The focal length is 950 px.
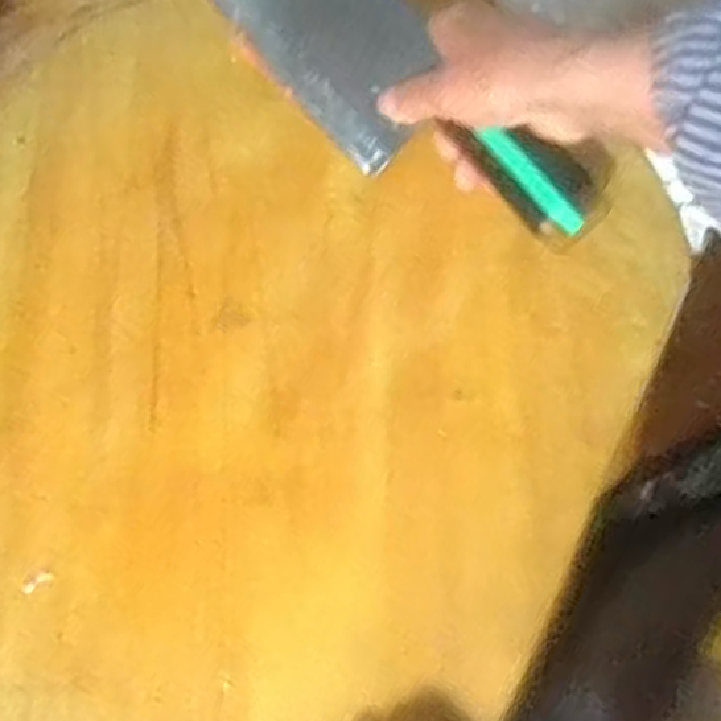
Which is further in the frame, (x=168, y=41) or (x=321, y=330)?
(x=168, y=41)

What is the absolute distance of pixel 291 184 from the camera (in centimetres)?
48.3

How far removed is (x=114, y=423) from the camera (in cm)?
43.0

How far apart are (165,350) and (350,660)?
0.165 metres

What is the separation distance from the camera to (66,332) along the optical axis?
1.476 ft

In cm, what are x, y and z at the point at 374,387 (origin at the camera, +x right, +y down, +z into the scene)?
(0.6, 1.3, 43.8)

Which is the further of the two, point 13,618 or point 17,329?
point 17,329

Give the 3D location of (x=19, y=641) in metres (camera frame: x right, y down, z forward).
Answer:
(-0.140, 0.115, 0.390)

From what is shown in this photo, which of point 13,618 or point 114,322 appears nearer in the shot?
point 13,618

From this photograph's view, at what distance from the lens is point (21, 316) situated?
453 mm

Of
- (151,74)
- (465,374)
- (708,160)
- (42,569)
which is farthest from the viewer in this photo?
(151,74)

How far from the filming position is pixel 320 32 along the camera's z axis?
497 millimetres

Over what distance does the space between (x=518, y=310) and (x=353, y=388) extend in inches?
3.49

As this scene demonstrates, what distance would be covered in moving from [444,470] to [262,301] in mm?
121

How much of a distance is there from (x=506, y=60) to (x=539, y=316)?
11.9 cm

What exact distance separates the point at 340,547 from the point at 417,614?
4.3cm

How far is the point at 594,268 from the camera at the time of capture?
45.8cm

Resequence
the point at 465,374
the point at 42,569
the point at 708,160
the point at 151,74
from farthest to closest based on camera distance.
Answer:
the point at 151,74
the point at 465,374
the point at 42,569
the point at 708,160

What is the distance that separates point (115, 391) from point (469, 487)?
0.551 feet

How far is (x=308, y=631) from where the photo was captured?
392mm

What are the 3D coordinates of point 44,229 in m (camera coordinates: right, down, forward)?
(-0.158, -0.066, 0.473)

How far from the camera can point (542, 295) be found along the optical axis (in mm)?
455

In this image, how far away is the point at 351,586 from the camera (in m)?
0.400
